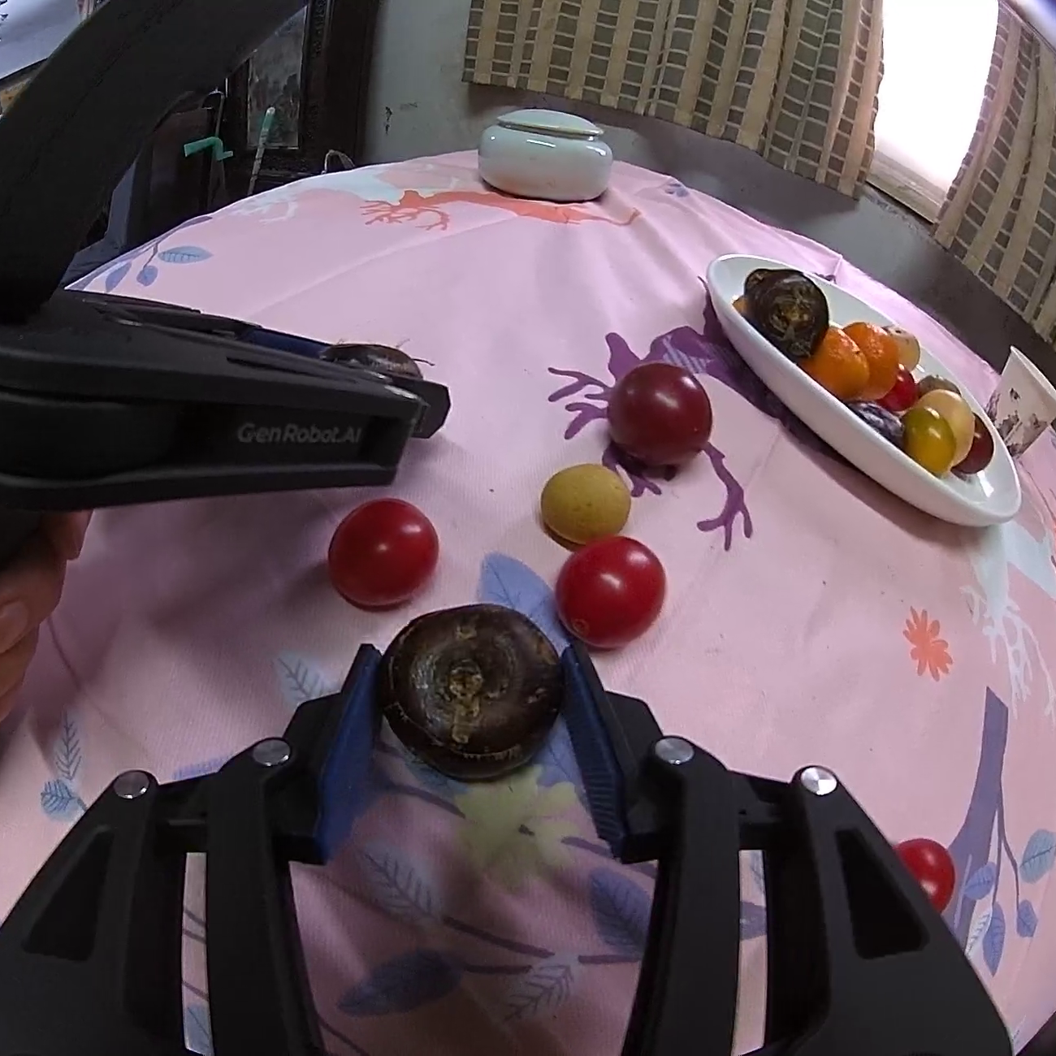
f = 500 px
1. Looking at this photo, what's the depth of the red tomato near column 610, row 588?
The distance from the camera to the red tomato near column 610, row 588 is 124 mm.
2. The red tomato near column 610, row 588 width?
The width of the red tomato near column 610, row 588 is 31 mm.
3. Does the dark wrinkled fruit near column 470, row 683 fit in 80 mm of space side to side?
Yes.
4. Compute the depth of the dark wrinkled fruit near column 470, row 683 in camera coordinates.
From the viewpoint of this photo, the dark wrinkled fruit near column 470, row 683 is 105 mm away.
